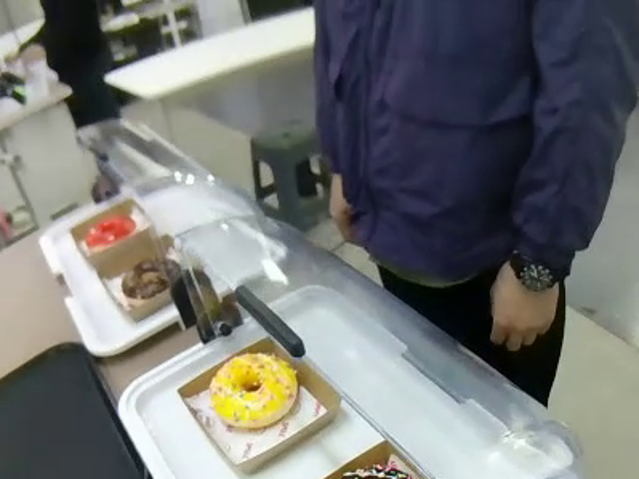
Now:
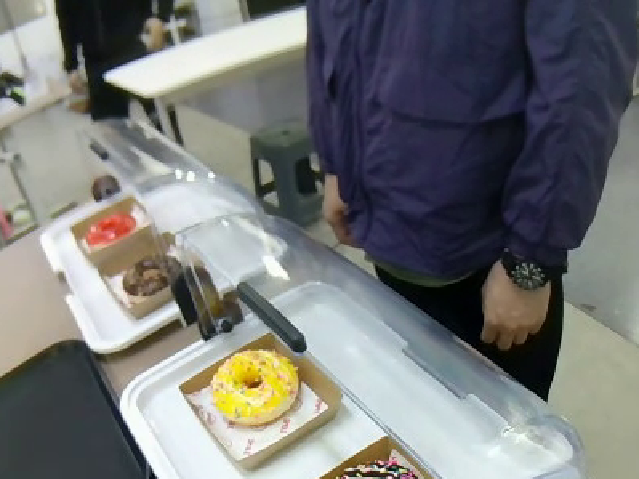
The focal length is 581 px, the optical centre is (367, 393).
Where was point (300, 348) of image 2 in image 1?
[298, 352]
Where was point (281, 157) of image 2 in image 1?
[281, 160]
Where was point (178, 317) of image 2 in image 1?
[177, 321]
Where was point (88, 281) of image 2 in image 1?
[88, 283]
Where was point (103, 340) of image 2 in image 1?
[102, 343]
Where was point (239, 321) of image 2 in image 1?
[238, 324]
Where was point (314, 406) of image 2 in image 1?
[313, 409]
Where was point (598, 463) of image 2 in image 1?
[597, 468]
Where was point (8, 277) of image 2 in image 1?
[8, 279]
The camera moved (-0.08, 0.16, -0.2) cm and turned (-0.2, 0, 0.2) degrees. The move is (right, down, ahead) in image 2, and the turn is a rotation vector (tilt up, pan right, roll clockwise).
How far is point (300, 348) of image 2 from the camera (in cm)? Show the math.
In image 1: (298, 352)
Lens distortion: small
Without the rotation = (298, 352) rotated by (0.2, 0, -0.2) degrees = (298, 350)
Disparity in x = 298 - 300 = -2 px, too small to triangulate
Depth ≈ 41.8 cm
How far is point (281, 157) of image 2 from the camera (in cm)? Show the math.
In image 1: (281, 160)
Lens distortion: too large to triangulate
Depth ≈ 230.7 cm
